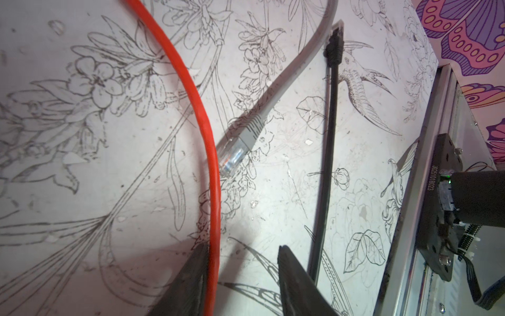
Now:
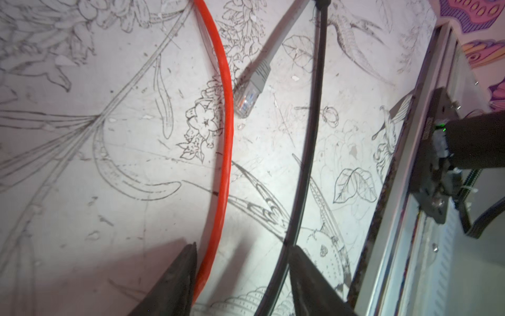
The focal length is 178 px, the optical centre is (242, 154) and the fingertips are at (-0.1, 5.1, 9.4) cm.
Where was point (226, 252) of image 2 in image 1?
out of view
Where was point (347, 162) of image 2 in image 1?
[357, 225]
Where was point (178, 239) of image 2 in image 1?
out of view
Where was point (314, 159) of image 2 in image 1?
[326, 227]
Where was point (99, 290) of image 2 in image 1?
out of view
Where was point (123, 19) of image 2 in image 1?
[138, 102]
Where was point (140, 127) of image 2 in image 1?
[151, 221]
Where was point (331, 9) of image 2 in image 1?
[342, 65]
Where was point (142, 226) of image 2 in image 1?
out of view
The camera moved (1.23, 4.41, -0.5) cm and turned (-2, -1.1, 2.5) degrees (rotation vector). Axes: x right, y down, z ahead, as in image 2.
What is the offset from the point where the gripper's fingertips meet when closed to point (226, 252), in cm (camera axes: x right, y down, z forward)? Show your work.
In image 1: out of view, so can't triangulate
Estimated depth ≈ 10.8 cm
Right of the camera ≈ -0.9 cm
Down from the camera ≈ 5.6 cm
Offset = (right, down, depth) − fingertips = (-0.9, 5.6, 10.8) − (-0.1, 5.1, 9.4) = (-0.8, 0.5, 1.4) cm
Between the fingers? maybe
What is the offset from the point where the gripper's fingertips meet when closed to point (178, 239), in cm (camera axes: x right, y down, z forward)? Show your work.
In image 1: out of view, so can't triangulate
Estimated depth ≈ 9.7 cm
Right of the camera ≈ -3.5 cm
Down from the camera ≈ 4.3 cm
Offset = (right, down, depth) − fingertips = (-3.5, 4.3, 9.7) − (-0.1, 5.1, 9.4) = (-3.4, -0.8, 0.3) cm
Between the fingers? maybe
